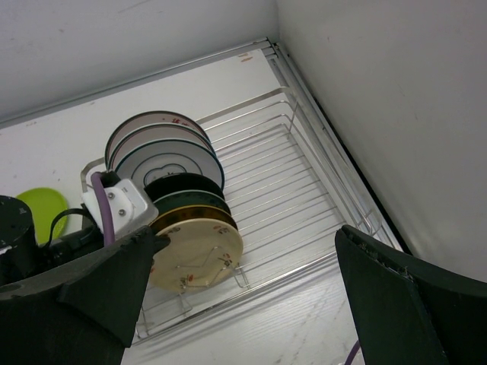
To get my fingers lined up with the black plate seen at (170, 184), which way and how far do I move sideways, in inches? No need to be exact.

Should be 4 in left.

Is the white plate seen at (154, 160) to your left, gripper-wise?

Yes.

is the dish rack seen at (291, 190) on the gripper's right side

Yes.

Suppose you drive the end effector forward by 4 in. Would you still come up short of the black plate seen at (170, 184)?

Yes.

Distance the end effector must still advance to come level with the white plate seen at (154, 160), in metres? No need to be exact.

0.25 m forward.

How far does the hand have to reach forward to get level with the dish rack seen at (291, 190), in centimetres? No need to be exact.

28 cm in the pointing direction.

